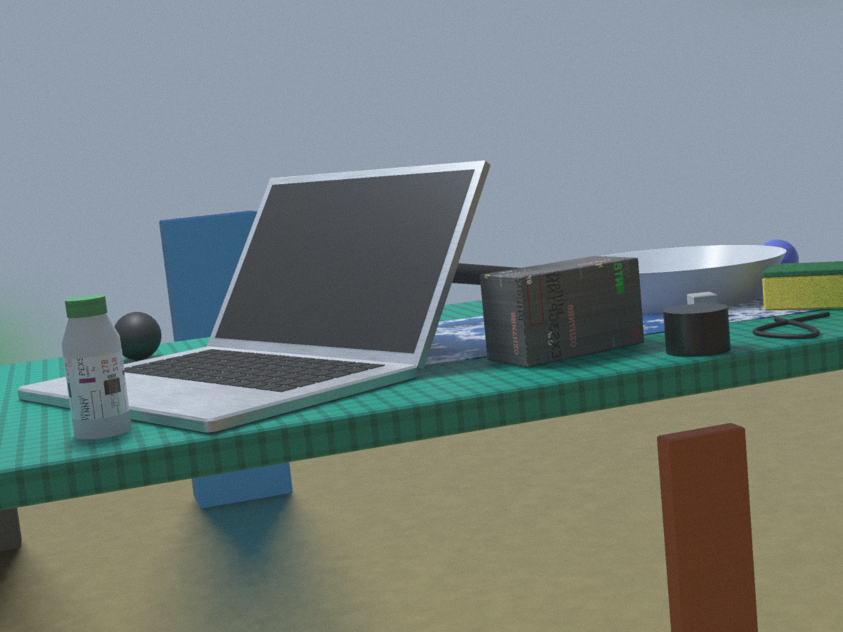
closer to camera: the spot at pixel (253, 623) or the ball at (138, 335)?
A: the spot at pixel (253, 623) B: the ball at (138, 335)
B
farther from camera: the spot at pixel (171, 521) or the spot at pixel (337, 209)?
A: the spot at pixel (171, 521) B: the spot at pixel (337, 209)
A
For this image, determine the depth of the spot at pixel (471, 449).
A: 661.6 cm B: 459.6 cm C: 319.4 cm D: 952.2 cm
B
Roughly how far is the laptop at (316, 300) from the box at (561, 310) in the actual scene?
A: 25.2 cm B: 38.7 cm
A
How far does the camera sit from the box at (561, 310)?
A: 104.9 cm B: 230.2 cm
A
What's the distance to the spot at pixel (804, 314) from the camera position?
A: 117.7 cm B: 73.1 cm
A
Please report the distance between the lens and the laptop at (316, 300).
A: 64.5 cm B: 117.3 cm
B
